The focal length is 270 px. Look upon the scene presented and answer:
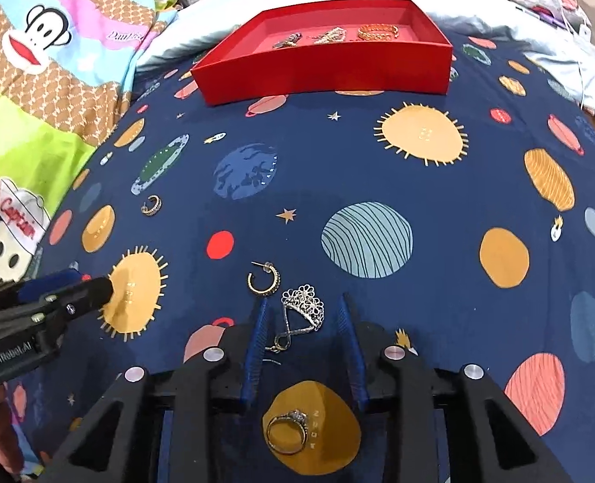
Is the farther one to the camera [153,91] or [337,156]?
[153,91]

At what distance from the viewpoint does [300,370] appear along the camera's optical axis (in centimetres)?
11.5

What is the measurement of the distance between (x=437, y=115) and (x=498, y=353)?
17.3 cm

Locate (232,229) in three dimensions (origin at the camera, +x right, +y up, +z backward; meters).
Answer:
(-0.040, 0.007, -0.164)

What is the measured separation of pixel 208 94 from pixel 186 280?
0.194 m

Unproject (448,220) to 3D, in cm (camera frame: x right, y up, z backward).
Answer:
(8.4, 1.1, -13.2)

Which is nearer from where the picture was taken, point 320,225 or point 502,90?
point 320,225

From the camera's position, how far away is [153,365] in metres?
0.130

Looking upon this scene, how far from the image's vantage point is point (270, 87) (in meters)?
0.220

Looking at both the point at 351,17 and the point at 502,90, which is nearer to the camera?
the point at 502,90

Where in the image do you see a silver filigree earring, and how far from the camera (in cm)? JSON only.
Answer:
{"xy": [303, 303], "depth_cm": 13.1}

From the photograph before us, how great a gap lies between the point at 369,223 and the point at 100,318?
0.199m

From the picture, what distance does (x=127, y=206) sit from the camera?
0.668 ft

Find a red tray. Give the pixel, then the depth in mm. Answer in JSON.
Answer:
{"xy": [327, 73], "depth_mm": 197}

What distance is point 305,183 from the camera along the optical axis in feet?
0.551

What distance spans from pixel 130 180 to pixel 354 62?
0.765 feet

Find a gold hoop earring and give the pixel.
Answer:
(264,279)

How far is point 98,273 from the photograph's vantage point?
175 mm

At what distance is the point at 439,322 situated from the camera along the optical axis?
110 millimetres

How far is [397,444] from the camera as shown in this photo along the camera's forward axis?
0.148 feet

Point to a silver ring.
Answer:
(286,430)
